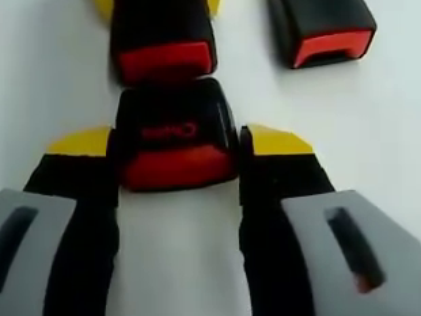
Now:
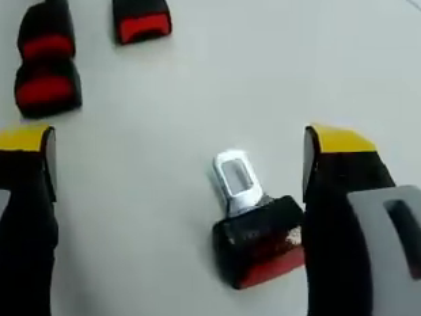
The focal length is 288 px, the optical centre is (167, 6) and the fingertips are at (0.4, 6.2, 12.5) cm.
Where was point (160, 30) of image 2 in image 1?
[350, 52]
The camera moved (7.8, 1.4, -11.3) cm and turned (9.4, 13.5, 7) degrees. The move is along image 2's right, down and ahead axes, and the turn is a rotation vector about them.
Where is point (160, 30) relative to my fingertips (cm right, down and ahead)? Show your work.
In image 1: (350, 52)
Lens distortion: too large to triangulate
Estimated depth ≈ 26.2 cm
Right of the camera = (x - centre x) × depth / focal length = (160 - 167) × 26.2 / 288 = -0.6 cm
Down from the camera = (y - centre y) × depth / focal length = (30 - 6) × 26.2 / 288 = 2.2 cm
Offset = (right, down, depth) - fingertips = (-0.6, 2.2, 26.2) - (0.4, 6.2, 12.5) = (-1.0, -4.0, 13.7) cm
If I closed now, would that point be between the fingertips? no
